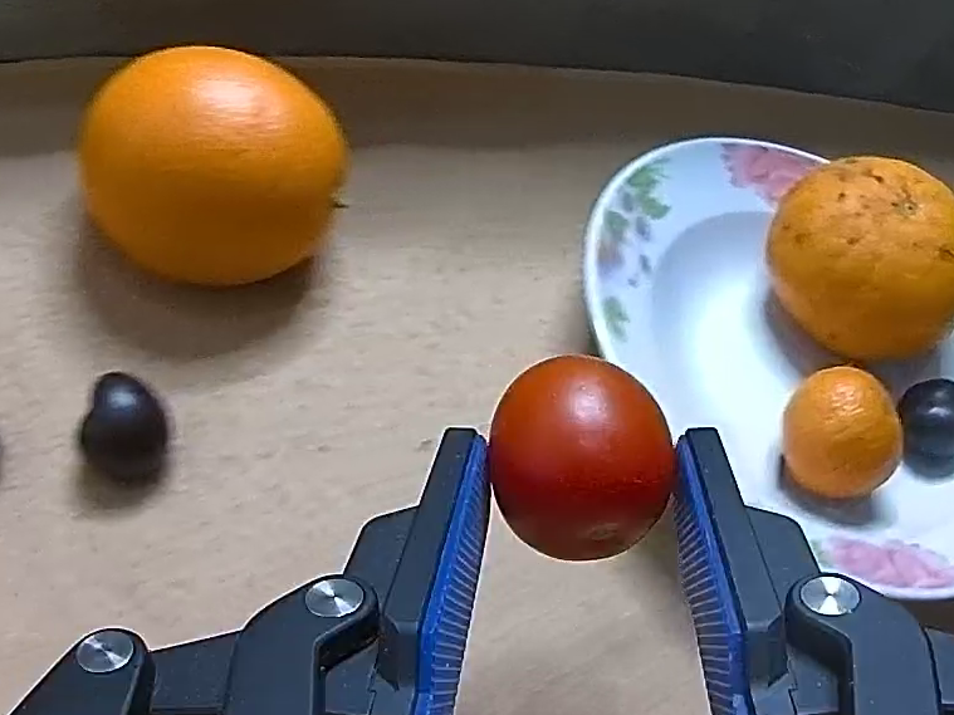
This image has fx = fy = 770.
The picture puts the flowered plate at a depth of 244mm.
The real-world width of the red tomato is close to 28mm.
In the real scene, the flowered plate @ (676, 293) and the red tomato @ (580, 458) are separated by 139mm, point to point.
